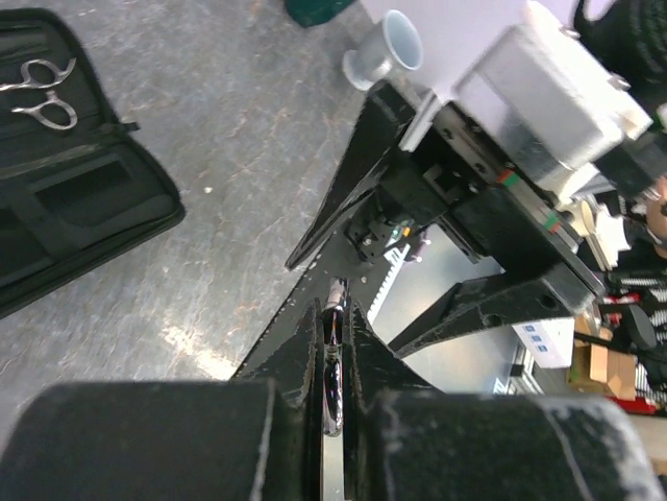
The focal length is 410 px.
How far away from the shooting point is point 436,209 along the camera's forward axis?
220 mm

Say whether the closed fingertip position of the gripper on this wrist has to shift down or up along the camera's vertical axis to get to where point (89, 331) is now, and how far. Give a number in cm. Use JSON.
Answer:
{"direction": "down", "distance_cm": 4.8}

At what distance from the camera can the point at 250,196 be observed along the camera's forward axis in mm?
472

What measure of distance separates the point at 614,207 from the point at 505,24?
1072 mm

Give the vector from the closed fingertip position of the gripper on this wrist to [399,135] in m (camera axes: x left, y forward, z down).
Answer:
(-0.027, 0.025, -0.068)

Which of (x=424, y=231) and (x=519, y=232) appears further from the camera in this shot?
(x=424, y=231)

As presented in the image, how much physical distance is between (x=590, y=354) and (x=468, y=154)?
11.074 ft

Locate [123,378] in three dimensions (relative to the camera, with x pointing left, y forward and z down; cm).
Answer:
(18.9, 35.4, 11.0)

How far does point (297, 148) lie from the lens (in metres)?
0.533

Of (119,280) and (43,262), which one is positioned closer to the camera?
(43,262)

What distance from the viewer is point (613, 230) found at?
1.316 metres

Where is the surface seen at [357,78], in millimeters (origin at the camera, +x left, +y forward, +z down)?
(-29, 628, -267)

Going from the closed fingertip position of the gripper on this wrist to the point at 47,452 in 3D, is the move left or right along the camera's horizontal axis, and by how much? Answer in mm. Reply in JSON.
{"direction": "left", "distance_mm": 20}

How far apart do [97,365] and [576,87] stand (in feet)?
1.254

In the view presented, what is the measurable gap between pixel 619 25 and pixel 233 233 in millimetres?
375

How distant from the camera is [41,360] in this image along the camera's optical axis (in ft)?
1.037

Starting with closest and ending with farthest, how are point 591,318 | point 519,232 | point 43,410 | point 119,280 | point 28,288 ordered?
1. point 43,410
2. point 519,232
3. point 28,288
4. point 119,280
5. point 591,318

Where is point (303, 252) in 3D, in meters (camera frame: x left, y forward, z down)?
(0.020, 0.232, 0.000)

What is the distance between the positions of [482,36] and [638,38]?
61.3cm

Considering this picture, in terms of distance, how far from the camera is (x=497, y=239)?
188 mm

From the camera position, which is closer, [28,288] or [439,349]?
[28,288]

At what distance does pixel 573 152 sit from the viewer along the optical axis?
0.370 ft

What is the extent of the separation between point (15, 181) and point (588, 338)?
115.85 inches

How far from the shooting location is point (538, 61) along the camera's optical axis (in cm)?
10.7

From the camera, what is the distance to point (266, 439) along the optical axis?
3.6cm

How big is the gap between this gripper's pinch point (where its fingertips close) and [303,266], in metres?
0.364

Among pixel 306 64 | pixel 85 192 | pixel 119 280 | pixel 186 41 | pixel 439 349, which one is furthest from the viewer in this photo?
pixel 439 349
